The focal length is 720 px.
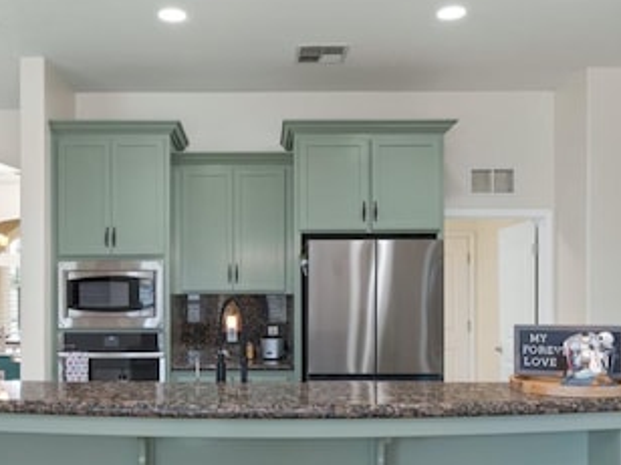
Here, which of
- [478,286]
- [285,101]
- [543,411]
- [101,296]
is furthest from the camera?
[478,286]

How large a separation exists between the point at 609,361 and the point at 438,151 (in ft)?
8.31

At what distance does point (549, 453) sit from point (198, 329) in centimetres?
312

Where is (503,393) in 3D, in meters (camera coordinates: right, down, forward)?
(0.61, 0.51, 2.30)

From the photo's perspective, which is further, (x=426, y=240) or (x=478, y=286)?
(x=478, y=286)

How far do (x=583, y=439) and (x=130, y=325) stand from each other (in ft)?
9.70

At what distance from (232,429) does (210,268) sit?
2946 mm

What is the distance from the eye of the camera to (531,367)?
8.12 ft

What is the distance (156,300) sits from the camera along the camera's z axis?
14.9ft

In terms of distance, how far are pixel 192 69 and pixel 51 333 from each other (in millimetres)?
1931

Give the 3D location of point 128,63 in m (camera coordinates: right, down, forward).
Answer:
(-1.16, -1.06, 4.60)

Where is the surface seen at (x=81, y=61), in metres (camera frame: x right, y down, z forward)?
(-1.44, -1.07, 4.55)

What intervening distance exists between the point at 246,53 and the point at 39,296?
197 centimetres

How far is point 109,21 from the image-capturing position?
3.96m

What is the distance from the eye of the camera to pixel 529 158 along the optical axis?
5.46 meters

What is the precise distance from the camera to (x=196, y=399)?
2.08 meters

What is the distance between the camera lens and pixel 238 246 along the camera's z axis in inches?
193

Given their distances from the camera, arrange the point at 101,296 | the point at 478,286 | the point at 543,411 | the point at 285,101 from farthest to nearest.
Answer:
the point at 478,286 → the point at 285,101 → the point at 101,296 → the point at 543,411

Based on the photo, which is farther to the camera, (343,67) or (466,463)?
(343,67)

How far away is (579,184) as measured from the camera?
508 cm

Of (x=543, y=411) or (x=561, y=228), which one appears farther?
(x=561, y=228)

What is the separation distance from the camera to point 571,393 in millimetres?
2213

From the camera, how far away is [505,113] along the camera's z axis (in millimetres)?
5471
